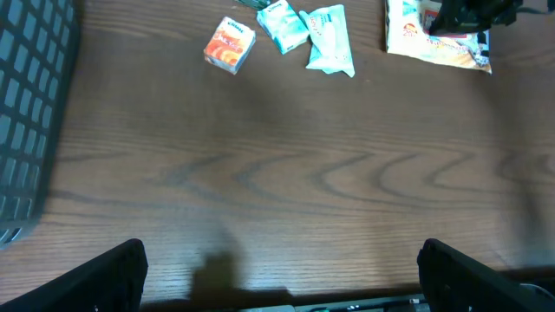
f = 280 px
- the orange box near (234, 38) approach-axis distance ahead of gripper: 15.2 in
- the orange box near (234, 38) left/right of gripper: left
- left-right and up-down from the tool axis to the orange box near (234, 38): left: 2.6 in, up: 1.8 in
